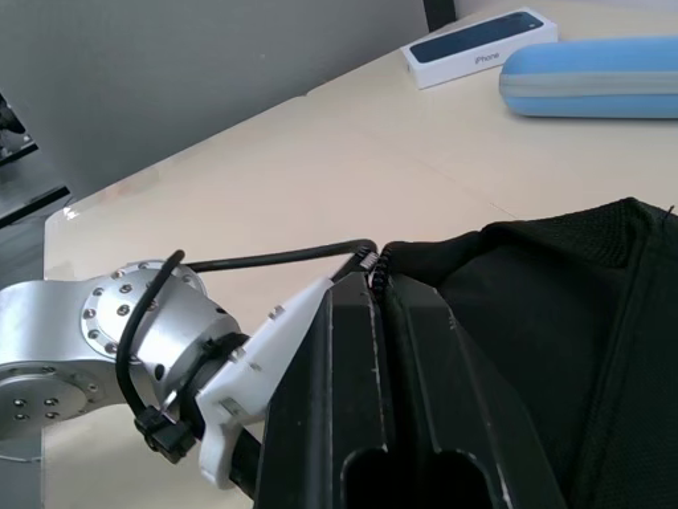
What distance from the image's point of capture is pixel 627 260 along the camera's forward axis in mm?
114

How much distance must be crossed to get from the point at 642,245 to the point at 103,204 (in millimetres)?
614

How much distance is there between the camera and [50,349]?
0.226 metres

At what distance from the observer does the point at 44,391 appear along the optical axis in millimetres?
233

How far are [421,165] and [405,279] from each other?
0.407 metres

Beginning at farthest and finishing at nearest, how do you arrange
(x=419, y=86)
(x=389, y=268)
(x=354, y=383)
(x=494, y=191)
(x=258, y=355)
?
(x=419, y=86), (x=494, y=191), (x=258, y=355), (x=389, y=268), (x=354, y=383)

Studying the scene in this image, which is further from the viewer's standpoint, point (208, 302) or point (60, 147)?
point (60, 147)

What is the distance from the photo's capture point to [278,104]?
77.8 cm

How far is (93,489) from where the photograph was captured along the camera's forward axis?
0.300 meters

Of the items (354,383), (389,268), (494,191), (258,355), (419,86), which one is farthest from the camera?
(419,86)

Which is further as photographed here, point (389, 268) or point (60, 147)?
point (60, 147)

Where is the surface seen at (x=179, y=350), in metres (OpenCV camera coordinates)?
(-0.066, 0.040, 0.217)

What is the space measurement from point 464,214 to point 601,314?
11.97 inches

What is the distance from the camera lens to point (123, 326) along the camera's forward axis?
0.228 metres

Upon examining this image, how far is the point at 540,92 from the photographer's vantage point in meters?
0.469

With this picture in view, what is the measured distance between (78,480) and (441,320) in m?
0.314

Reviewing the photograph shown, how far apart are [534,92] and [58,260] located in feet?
1.653

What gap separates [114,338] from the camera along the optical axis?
226 millimetres

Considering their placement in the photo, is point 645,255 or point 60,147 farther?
point 60,147

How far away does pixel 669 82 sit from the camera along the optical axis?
0.413 metres

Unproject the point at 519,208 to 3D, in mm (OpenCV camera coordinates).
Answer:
(136, -35, 394)

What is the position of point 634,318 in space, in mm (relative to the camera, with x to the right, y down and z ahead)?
(61, 13, 109)

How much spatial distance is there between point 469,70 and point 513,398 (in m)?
0.615
